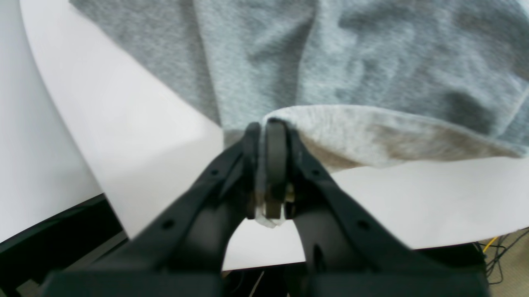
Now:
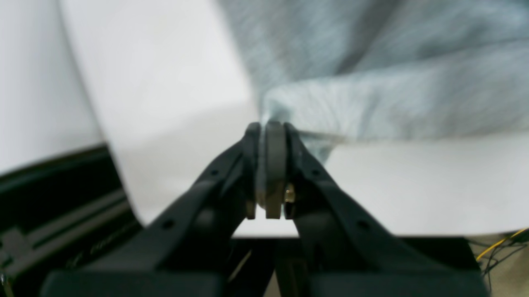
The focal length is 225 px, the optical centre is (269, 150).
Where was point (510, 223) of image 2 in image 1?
[470, 230]
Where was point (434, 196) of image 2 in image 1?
[400, 214]
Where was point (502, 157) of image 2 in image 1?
[449, 174]
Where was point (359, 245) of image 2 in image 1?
on the gripper
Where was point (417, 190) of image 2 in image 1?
[384, 211]
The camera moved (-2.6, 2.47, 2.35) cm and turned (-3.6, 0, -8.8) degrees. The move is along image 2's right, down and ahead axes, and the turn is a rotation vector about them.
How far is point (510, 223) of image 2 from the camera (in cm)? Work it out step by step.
In image 1: (470, 230)
Lens distortion: too large to triangulate
Depth ≈ 16.4 cm
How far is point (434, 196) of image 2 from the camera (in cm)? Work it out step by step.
In image 1: (400, 214)
Lens distortion: small
Without the rotation = (400, 214) rotated by (3.6, 0, 8.8) degrees = (388, 218)
Parallax in x = 388 - 434 = -46 px
Pixels from centre = 388 - 269 = 119 px
Depth = (focal length × move right - pixels from centre × move ahead) / parallax = (225 × (-2.6) - 119 × 2.35) / (-46) = (-585 - 279.65) / (-46) = -864.65 / (-46) = 18.8 cm
